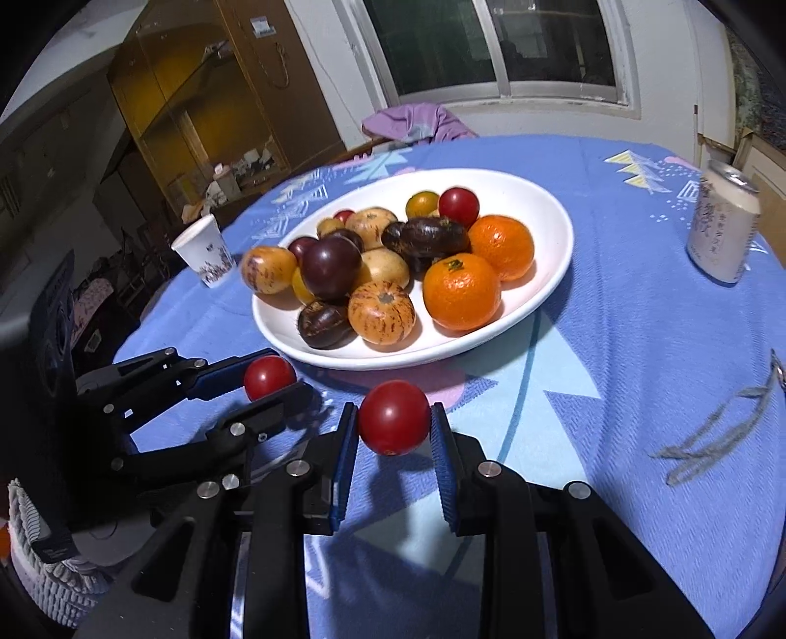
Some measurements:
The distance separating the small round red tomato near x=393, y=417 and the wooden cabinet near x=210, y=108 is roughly 1.997 metres.
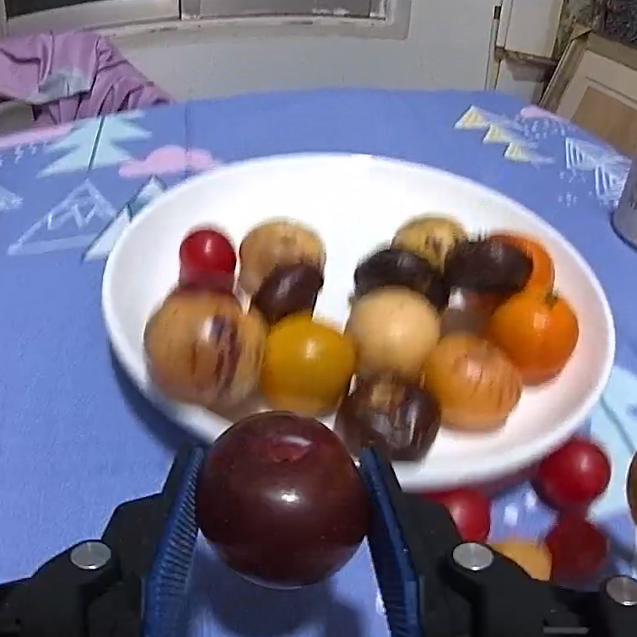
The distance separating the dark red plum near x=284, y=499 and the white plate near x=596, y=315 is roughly 0.209 metres.
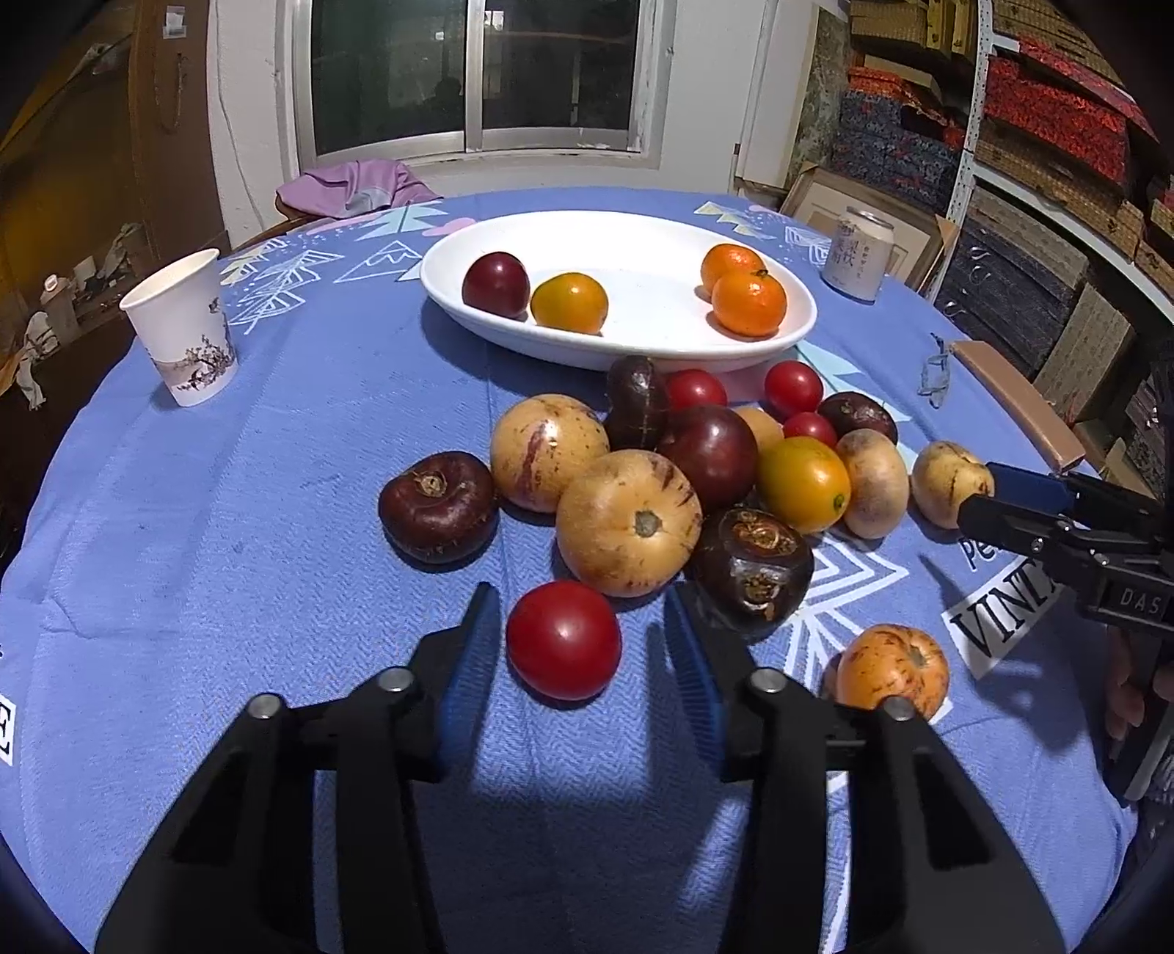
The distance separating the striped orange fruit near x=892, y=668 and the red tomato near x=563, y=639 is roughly 0.093 metres.
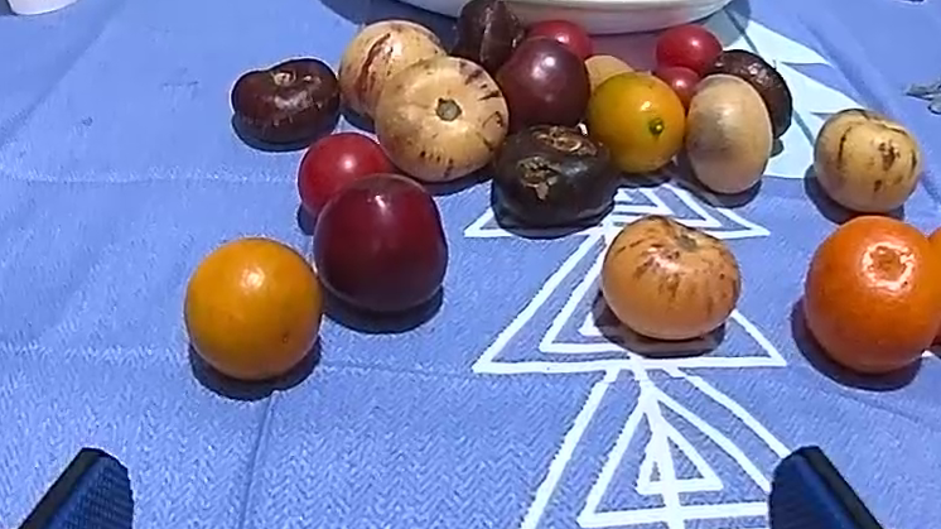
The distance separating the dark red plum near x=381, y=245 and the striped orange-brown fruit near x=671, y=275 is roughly 0.079 metres.
